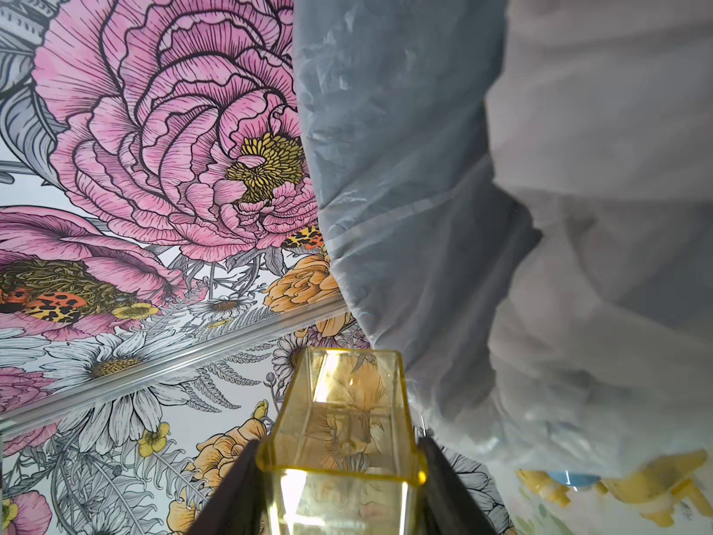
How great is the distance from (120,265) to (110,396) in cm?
44.3

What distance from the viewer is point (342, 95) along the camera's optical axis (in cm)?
21.8

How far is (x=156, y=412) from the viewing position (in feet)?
2.062

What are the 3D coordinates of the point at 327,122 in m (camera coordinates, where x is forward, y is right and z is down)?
(0.226, -0.023, -0.100)

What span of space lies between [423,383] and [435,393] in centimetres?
1.4

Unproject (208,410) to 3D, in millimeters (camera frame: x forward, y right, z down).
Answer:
(645, -336, 302)

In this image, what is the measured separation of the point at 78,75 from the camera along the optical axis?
7.94 inches

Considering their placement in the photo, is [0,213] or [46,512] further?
[46,512]

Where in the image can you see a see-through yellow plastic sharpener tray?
(338, 416)

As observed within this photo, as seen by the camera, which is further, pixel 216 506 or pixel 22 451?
pixel 22 451

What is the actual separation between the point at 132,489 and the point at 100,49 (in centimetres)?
72.9

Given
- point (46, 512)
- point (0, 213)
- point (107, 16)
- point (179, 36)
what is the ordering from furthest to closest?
1. point (46, 512)
2. point (0, 213)
3. point (179, 36)
4. point (107, 16)

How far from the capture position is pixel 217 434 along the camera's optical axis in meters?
0.628

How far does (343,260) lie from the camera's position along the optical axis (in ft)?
0.810

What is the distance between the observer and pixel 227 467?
60.6 cm

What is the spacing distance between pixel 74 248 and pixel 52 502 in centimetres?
58.2

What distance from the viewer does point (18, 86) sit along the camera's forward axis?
0.193 m

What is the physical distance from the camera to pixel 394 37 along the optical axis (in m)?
0.200
